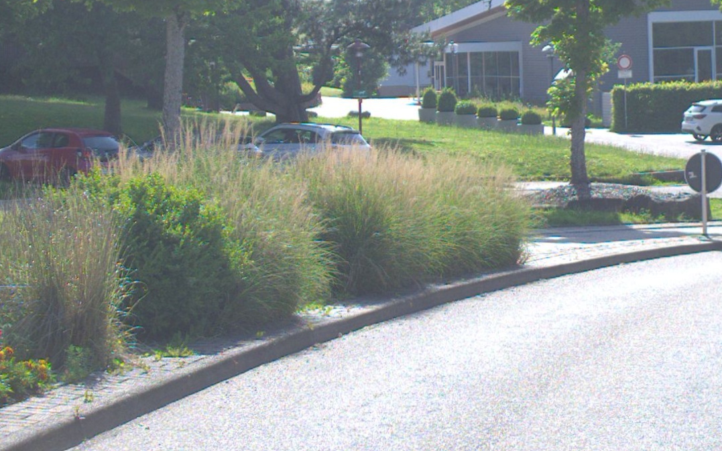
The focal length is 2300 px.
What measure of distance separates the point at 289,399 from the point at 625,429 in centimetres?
218

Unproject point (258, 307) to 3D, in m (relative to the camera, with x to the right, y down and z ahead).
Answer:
(-0.69, 0.55, 15.42)

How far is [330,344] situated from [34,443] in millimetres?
5533

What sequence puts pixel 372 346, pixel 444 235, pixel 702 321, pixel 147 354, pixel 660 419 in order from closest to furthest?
pixel 660 419
pixel 147 354
pixel 372 346
pixel 702 321
pixel 444 235

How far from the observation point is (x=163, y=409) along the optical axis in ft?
39.7

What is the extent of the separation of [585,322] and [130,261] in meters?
6.32

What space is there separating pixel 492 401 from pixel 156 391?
1.92 meters

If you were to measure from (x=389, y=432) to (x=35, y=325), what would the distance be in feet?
8.32

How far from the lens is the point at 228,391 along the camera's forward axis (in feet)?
44.1

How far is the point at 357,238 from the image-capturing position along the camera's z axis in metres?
19.0

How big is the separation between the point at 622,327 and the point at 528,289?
405 centimetres

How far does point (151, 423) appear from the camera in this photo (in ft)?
39.2

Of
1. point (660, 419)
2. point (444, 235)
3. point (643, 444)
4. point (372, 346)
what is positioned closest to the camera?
point (643, 444)

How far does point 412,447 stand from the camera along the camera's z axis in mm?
11177

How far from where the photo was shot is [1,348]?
38.7 ft

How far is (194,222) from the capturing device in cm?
1496

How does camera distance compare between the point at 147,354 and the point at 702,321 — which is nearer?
the point at 147,354

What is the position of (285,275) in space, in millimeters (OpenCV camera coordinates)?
(-516, 343, 15792)

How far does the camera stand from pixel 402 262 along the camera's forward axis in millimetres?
19094

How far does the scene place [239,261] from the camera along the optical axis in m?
15.1

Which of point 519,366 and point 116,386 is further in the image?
point 519,366

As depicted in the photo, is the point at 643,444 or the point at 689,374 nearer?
the point at 643,444

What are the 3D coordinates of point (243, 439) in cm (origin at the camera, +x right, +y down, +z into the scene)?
(-58, 106, 1149)
